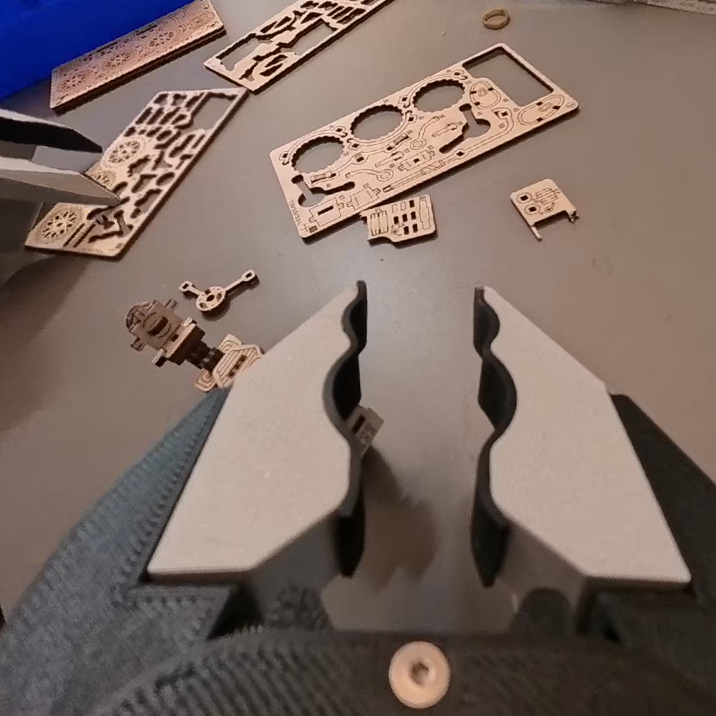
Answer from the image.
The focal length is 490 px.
(1) For this image, determine the depth of pixel column 48, row 320.
Solution: roughly 30.3 cm
(2) For this image, determine the depth of pixel column 457, row 560.
Solution: roughly 15.9 cm
(3) For this image, determine the depth of pixel column 263, row 138.
Solution: roughly 33.4 cm
(4) For this image, determine the depth of pixel column 492, row 38.
Solution: roughly 30.9 cm
(5) For this image, determine the depth of pixel column 305, row 579.
Solution: roughly 7.2 cm
(6) For this image, determine the depth of pixel column 480, row 336.
Solution: roughly 12.4 cm
(7) I want to know how far pixel column 480, row 336 is from pixel column 492, row 38.
Solution: roughly 28.4 cm
(8) What distance is there between pixel column 263, row 138 and pixel column 457, row 560?
Solution: roughly 29.1 cm
